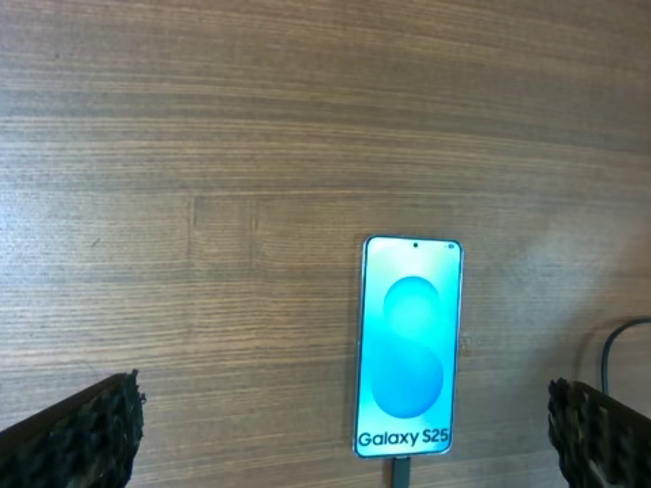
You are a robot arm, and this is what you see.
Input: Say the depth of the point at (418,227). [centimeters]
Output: 30.0 cm, roughly.
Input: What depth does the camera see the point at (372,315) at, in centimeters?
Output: Looks like 28.6 cm.
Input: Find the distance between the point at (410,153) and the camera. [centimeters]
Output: Roughly 30.0 cm from the viewpoint.
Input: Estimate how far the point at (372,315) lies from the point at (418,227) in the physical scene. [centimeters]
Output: About 6.9 cm apart.
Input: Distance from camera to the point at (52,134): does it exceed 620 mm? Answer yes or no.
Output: No
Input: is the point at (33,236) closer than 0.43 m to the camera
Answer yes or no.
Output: Yes
